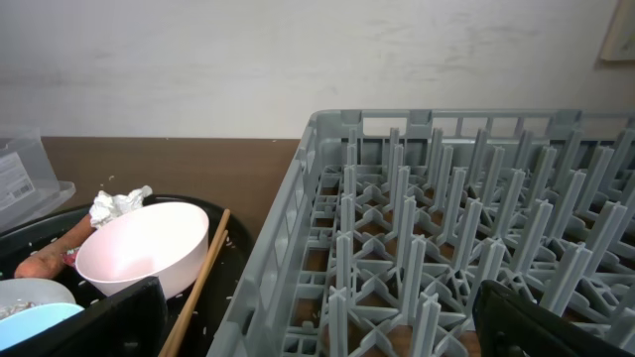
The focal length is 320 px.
Q: What's the straight-line gap from fingertip to the carrot at pixel (43, 266), in centimetres? Roughly is fine. Digits only.
A: 36
Q: Find: distance between gripper tips and the bowl at pixel (151, 243). Measure in centimetres. Roughly is fine. Digits only.
A: 32
